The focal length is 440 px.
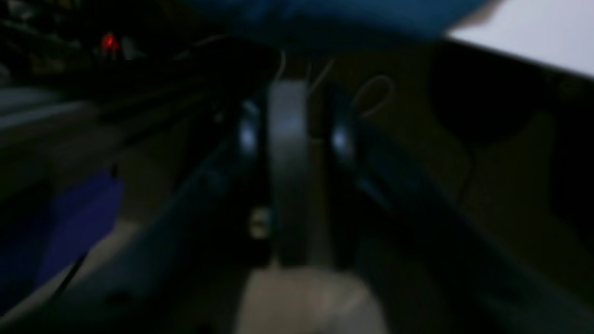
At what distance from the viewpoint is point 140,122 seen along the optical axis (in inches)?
12.53

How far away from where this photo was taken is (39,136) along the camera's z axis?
222 mm

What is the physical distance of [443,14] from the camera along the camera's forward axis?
5.45 inches

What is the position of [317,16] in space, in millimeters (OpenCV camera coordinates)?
(7, -50, 143)

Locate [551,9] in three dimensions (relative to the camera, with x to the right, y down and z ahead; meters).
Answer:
(0.084, -0.052, 0.138)

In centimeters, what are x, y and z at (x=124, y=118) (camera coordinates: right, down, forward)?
(-11.6, -3.3, 29.9)

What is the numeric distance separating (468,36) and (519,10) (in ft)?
0.059

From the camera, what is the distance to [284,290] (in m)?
1.034

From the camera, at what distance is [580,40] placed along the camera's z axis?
0.463 feet

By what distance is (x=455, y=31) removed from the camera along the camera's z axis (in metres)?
0.142

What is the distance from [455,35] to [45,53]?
1036 mm

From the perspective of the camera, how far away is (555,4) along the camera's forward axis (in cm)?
13.8

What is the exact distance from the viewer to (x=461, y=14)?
138 mm

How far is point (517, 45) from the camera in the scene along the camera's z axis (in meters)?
0.142

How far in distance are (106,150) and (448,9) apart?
0.227 metres
